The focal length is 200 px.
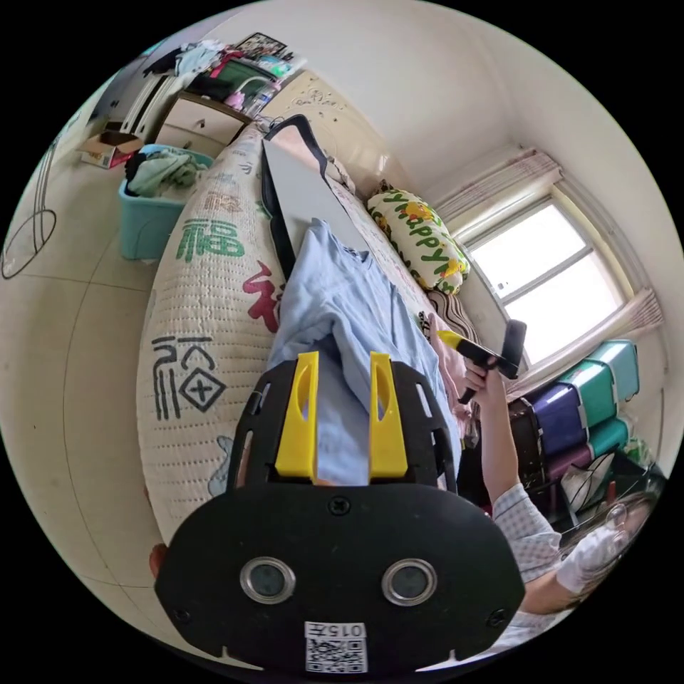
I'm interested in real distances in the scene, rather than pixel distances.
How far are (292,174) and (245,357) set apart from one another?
819 millimetres

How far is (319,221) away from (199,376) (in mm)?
418

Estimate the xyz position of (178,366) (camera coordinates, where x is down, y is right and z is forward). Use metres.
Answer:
(0.016, -0.154, 0.147)

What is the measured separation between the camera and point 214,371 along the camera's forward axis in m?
0.17

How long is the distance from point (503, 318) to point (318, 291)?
6.940 feet

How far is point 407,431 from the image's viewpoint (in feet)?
0.24

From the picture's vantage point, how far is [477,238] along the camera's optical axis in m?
1.89

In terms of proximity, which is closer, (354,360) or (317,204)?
(354,360)

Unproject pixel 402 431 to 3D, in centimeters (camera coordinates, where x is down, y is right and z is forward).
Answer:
(3.2, 2.3, 7.3)

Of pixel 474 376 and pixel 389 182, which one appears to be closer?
pixel 474 376

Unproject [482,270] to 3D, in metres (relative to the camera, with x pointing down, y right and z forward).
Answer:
(-0.900, 1.584, 1.866)

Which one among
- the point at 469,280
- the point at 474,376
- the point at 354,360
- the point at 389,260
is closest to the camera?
the point at 354,360

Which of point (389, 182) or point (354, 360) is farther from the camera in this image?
point (389, 182)

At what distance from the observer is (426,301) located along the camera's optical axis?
1.43m

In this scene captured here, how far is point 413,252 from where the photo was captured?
1.53 metres

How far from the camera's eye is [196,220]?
0.23 metres

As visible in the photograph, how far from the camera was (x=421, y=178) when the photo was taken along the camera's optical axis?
1846mm

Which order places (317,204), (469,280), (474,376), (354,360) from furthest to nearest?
1. (469,280)
2. (317,204)
3. (474,376)
4. (354,360)

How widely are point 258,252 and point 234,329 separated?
165mm

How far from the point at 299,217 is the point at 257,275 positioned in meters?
0.28

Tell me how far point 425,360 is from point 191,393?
0.59 meters

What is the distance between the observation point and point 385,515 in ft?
0.14

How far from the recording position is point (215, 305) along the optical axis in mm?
195
